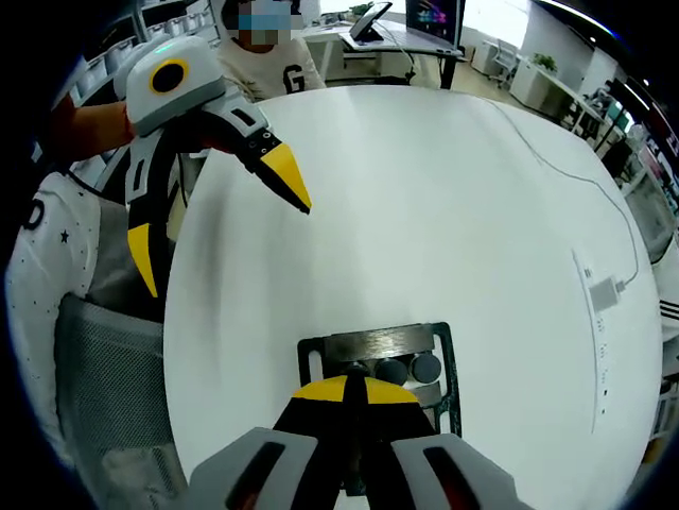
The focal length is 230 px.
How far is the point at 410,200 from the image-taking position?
247mm

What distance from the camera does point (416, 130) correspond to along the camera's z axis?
0.994 ft

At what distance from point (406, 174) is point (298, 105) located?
11.20 inches

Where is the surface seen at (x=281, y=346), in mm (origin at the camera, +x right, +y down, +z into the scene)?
(-62, 71, 193)

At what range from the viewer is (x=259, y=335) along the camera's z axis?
0.650 feet

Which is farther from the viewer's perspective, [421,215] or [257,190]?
[257,190]

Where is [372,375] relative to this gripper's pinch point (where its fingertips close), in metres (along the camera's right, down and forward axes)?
(0.012, 0.009, 0.012)

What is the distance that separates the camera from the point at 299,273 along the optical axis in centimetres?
21.9

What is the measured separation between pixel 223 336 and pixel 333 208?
0.183 metres

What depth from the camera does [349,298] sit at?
208 mm

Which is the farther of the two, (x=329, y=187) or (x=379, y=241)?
(x=329, y=187)

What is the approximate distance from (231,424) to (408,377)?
0.179m

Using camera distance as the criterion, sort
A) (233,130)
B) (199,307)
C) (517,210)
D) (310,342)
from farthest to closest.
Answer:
(517,210)
(199,307)
(310,342)
(233,130)

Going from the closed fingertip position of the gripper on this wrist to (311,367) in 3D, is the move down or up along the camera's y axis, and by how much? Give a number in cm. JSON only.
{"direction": "down", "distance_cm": 2.4}

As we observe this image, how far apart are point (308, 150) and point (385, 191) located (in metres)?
0.136

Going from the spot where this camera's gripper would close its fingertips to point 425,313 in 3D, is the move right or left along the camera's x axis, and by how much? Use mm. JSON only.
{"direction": "right", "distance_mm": 68}

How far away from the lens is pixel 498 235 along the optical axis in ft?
0.739

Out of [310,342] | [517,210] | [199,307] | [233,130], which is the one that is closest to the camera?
[233,130]

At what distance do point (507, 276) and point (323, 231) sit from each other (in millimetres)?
212

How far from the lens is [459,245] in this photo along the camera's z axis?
0.730 ft

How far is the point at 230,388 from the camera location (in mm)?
178

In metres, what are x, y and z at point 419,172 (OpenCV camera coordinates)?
(0.093, -0.126, 0.264)

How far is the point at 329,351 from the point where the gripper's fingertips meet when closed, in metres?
0.030

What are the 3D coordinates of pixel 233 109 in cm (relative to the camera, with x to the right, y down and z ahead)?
(-8.6, -11.9, 12.1)

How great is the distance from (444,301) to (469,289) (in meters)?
0.032

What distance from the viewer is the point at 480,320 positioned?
192mm
